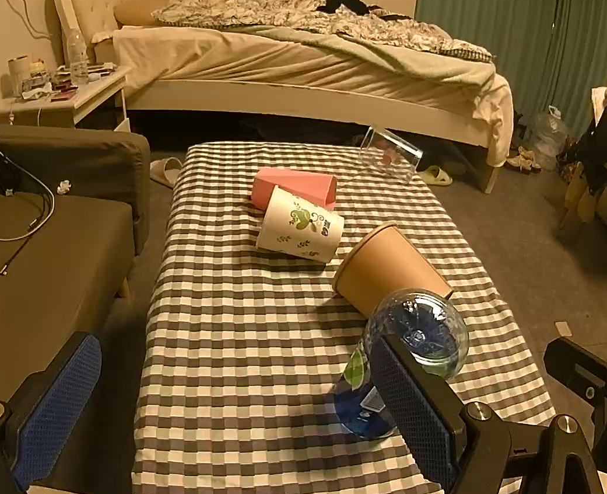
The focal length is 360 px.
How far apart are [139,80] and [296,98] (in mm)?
669

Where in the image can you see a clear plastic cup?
(391,153)

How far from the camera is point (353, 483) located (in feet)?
0.733

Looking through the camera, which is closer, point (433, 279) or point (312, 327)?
point (433, 279)

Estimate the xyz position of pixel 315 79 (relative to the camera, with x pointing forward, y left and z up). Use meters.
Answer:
(1.377, -0.072, 0.686)

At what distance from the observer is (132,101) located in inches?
52.59

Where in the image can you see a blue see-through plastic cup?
(416, 334)

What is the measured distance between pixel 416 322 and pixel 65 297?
583mm

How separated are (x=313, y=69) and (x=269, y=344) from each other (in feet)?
4.322

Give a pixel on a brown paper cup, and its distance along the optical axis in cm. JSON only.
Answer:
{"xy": [388, 270], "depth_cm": 30.4}

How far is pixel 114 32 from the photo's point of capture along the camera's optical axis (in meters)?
1.195

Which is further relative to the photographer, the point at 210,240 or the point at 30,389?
the point at 210,240

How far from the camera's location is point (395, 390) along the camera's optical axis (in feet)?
0.326

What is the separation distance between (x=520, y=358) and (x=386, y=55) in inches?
52.66

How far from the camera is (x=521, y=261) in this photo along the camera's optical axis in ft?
4.461

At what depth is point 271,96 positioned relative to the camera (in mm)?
1390

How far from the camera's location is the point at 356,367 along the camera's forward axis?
9.50 inches

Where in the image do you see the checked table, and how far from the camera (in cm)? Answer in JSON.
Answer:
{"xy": [241, 322], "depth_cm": 32.2}

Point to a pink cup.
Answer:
(295,184)

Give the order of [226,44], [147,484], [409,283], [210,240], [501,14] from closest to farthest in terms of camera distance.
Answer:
1. [147,484]
2. [409,283]
3. [210,240]
4. [226,44]
5. [501,14]

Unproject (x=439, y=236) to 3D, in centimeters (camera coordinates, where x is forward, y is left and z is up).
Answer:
(47.7, -19.1, 1.4)

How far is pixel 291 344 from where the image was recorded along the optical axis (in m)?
0.314
